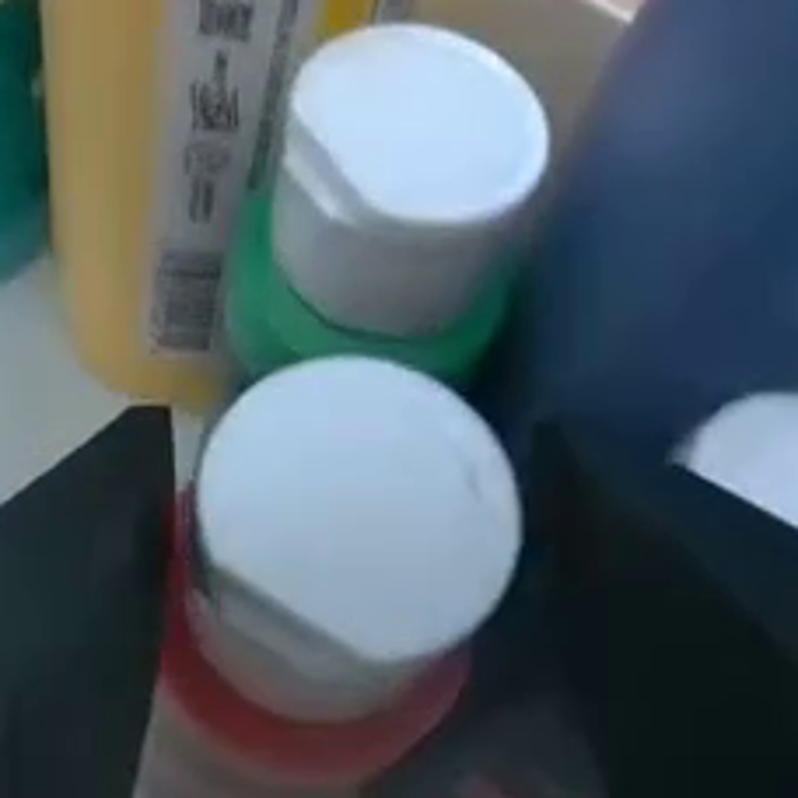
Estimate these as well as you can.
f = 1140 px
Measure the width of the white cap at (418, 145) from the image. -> My estimate is 2.5 centimeters.
